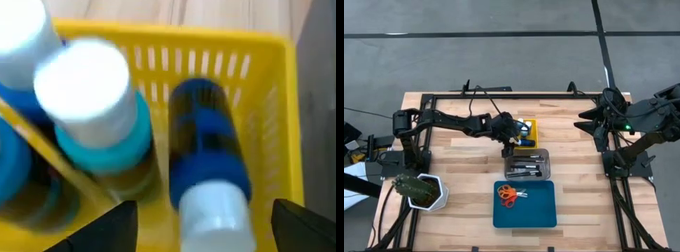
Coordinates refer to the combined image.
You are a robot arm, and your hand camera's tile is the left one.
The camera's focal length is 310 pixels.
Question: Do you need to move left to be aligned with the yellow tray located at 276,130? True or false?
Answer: false

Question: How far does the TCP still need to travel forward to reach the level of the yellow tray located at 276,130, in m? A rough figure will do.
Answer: approx. 0.04 meters

